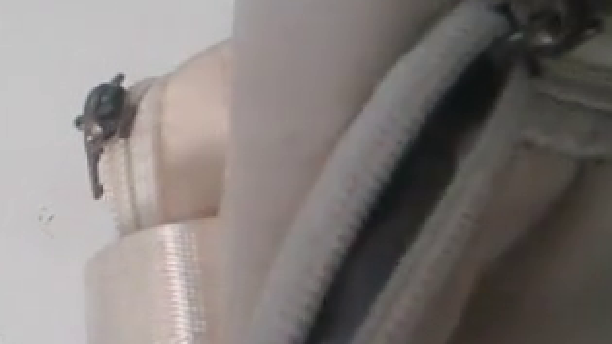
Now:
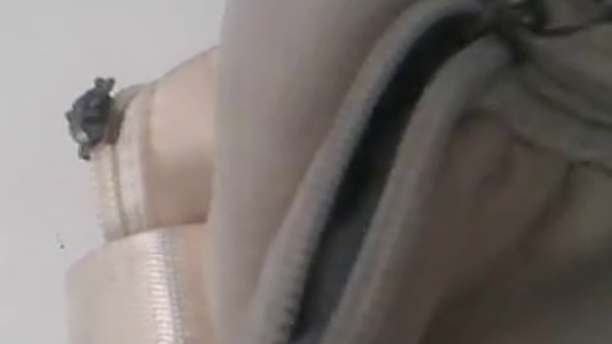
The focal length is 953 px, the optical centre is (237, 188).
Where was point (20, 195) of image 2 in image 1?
out of view
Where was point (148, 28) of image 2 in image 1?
[65, 99]
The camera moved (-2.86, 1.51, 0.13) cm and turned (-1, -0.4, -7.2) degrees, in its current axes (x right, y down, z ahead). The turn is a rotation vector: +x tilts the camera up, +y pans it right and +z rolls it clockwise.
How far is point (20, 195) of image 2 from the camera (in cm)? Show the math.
Match in image 1: out of view, so can't triangulate
Estimated depth ~ 41.1 cm
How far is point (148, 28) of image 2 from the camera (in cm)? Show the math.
Match in image 1: (65, 99)
Lens distortion: small
Without the rotation = (65, 99) rotated by (1, 0.4, 7.2) degrees = (85, 62)
Disparity in x = 85 - 148 = -63 px
Pixels from centre = 85 - 237 = -152 px
Depth = (focal length * move right - pixels from centre * move ahead) / disparity = (953 * (-2.86) - (-152) * 0.13) / (-63) = (-2725.58 - (-19.76)) / (-63) = -2705.82 / (-63) = 42.9 cm
